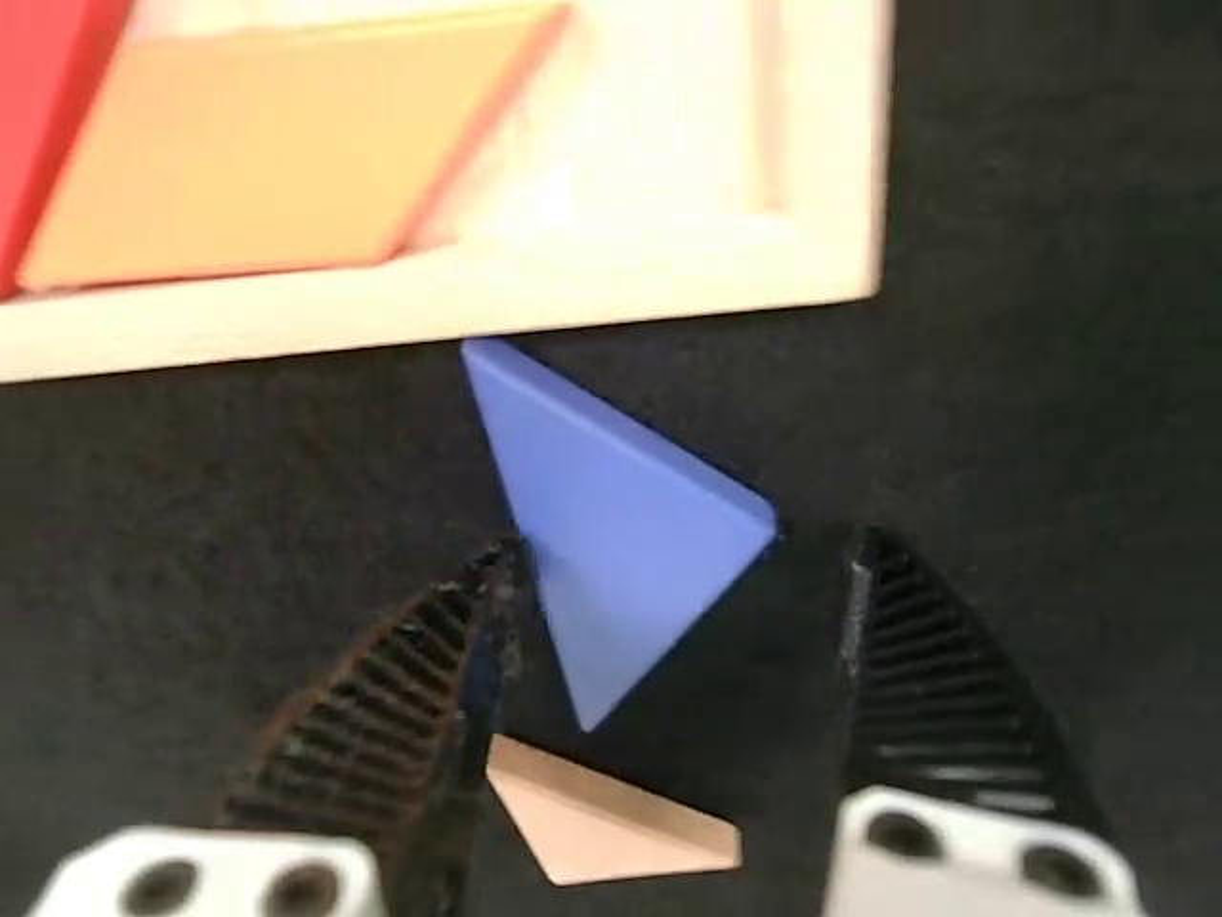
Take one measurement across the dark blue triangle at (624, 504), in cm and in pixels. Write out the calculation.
Real size: about 3.1 cm
Endpoints: (525, 536), (720, 474)
Size in pixels = sqrt((720 - 525)^2 + (536 - 474)^2) = 205 px
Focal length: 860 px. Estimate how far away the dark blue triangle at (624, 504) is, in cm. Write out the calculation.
Distance from the camera = focal length * real size / size in pixels = 860 * 3.1 / 205 = 13.0 cm
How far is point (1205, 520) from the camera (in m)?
0.12
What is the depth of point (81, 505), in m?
0.14
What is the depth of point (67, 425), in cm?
12.9
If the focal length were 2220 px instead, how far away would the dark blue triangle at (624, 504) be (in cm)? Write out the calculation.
Distance from the camera = focal length * real size / size in pixels = 2220 * 3.1 / 205 = 33.6 cm
